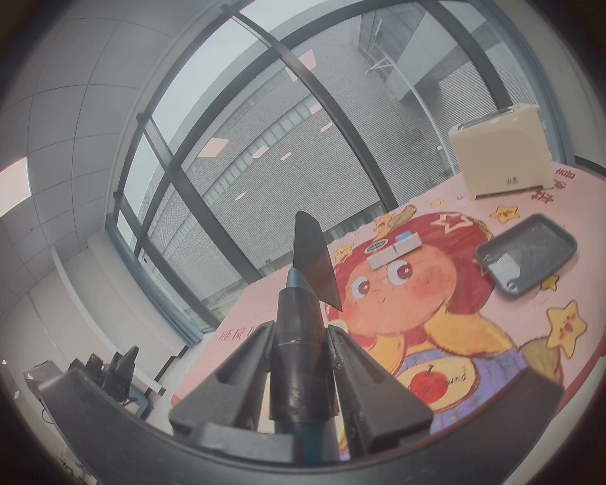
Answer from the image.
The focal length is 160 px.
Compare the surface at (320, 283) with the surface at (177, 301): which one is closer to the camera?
the surface at (320, 283)
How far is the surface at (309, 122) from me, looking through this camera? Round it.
roughly 104 cm
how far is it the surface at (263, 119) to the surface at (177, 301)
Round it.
roughly 308 cm
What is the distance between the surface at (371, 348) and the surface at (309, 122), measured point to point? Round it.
roughly 133 cm
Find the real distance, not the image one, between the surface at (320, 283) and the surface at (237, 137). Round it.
roughly 150 cm
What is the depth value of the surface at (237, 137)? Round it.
roughly 118 cm
